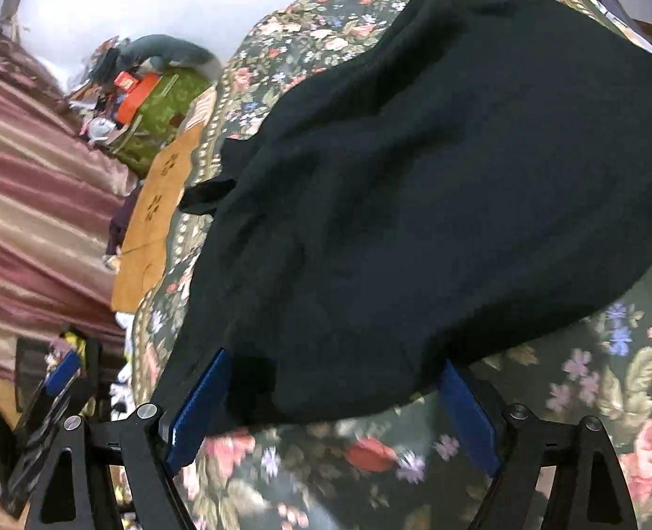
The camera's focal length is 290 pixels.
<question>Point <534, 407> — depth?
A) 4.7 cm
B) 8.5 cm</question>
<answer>B)</answer>
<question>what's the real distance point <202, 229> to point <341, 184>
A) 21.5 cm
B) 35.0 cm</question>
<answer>B)</answer>
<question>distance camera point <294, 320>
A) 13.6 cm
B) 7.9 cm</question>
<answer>A)</answer>
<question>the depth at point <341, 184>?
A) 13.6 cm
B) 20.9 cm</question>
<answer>A)</answer>
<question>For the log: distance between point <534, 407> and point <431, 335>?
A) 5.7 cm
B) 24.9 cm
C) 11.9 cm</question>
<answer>A)</answer>
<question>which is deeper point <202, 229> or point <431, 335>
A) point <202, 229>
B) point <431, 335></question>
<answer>A)</answer>
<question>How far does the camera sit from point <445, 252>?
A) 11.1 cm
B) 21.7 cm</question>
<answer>A)</answer>
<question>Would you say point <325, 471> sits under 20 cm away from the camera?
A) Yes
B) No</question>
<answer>A)</answer>
